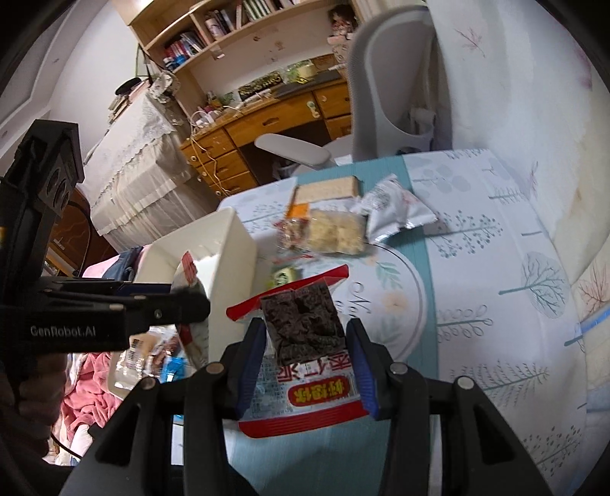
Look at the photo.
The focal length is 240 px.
Operator: From where the camera stands, is the grey chair at pixel (389, 88) or the desk at pixel (477, 244) closer?
Robot: desk
Operator: which of the crumbly bar at pixel (336, 229) and the wafer pack at pixel (328, 189) does the camera see from farther away
Robot: wafer pack
Operator: The spot at pixel (418, 356) is how far from the camera (millimeters)? Just the number.
Robot: 212
Operator: Give me the depth of the silver sachet at pixel (397, 210). (in millimeters) Just the number.
Robot: 268
Operator: Verify: the spot at pixel (466, 317) has smaller depth from the camera than the spot at pixel (424, 158).
Robot: Yes.
Operator: the camera and the spot at pixel (257, 325) more than 59 millimeters apart?
Robot: Yes.
Operator: Depth to the spot at pixel (209, 221), please. (in millimeters) Just the number.
Robot: 366
Operator: I'd like to know the distance between the crumbly bar at pixel (336, 229) and the silver sachet at pixel (397, 210). (in millimeters) Just the number.
Robot: 87
